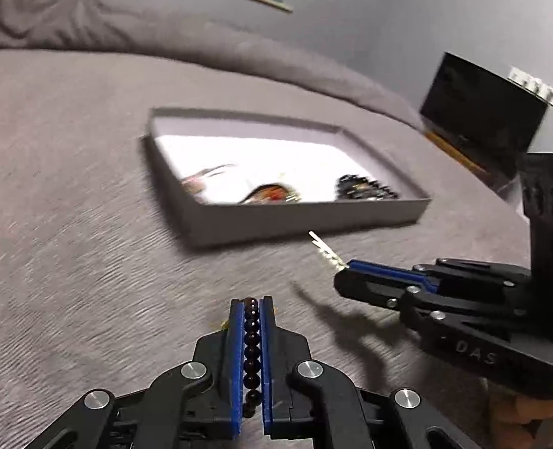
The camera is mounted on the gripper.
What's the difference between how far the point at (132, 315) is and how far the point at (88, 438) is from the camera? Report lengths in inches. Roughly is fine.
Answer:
approximately 4in
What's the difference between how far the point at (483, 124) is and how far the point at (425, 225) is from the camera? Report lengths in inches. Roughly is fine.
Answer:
approximately 38in
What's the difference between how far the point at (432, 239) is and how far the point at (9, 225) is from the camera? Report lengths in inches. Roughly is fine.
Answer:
approximately 7in
